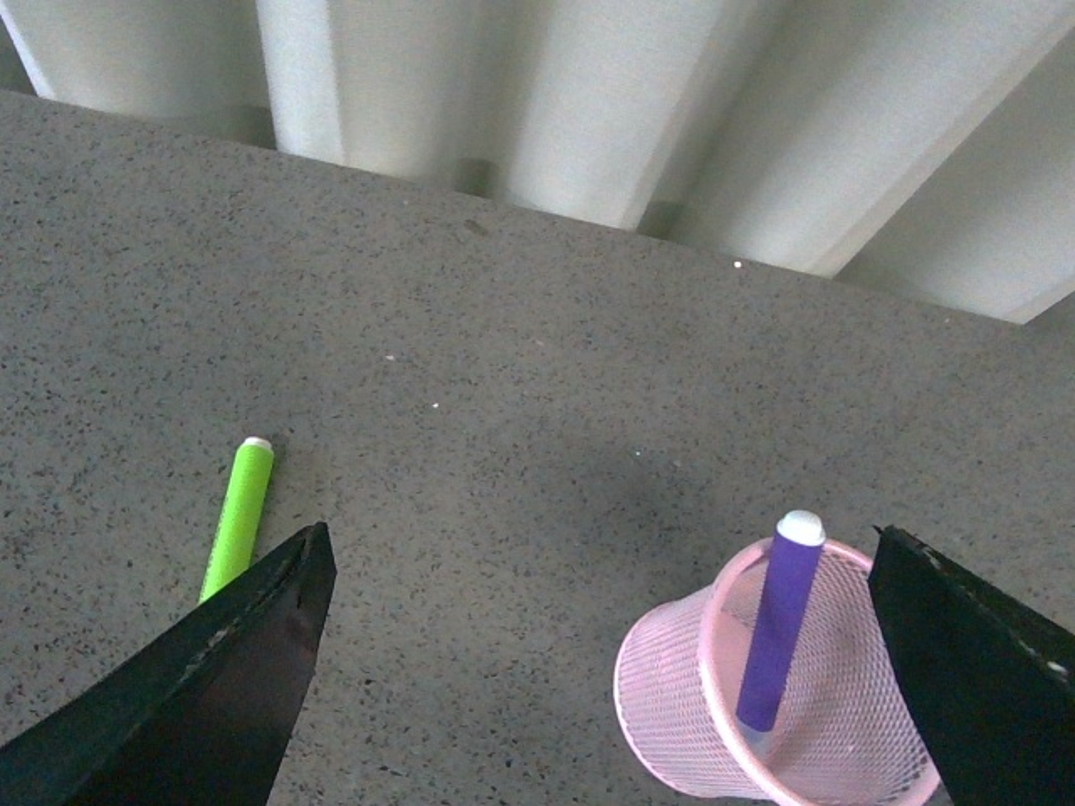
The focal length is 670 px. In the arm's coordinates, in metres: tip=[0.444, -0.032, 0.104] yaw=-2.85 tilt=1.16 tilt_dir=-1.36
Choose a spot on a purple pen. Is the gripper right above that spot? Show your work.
Purple pen: at (776, 635)
Going straight down, the gripper lands at: (447, 760)
Offset right in the image: about 0.099 m
Offset up in the image: about 0.031 m
Image right, in the arm's axes = (cos(yaw), sin(yaw)) = (cos(-2.85), sin(-2.85)) = (-0.958, -0.287)
Image up, in the arm's axes = (-sin(yaw), cos(yaw)) = (0.287, -0.958)
Move = offset right * image right + offset up * image up = 0.099 * (-0.958, -0.287) + 0.031 * (0.287, -0.958) = (-0.086, -0.058) m
Target = tip + move = (0.444, -0.032) + (-0.086, -0.058) = (0.358, -0.090) m
Length of the move = sqrt((-0.086)^2 + (-0.058)^2) = 0.104 m
Lined up (within 0.02 m)? 0.104 >= 0.02, so no
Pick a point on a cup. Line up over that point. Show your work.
Cup: at (672, 707)
Going straight down, the gripper lands at: (447, 760)
Offset right in the image: about 0.070 m
Offset up in the image: about 0.011 m
Image right, in the arm's axes = (cos(yaw), sin(yaw)) = (cos(-2.85), sin(-2.85)) = (-0.958, -0.287)
Image up, in the arm's axes = (-sin(yaw), cos(yaw)) = (0.287, -0.958)
Move = offset right * image right + offset up * image up = 0.070 * (-0.958, -0.287) + 0.011 * (0.287, -0.958) = (-0.064, -0.031) m
Target = tip + move = (0.444, -0.032) + (-0.064, -0.031) = (0.380, -0.063) m
Length of the move = sqrt((-0.064)^2 + (-0.031)^2) = 0.071 m
Lined up before the move (within 0.02 m)? 0.071 >= 0.02, so no
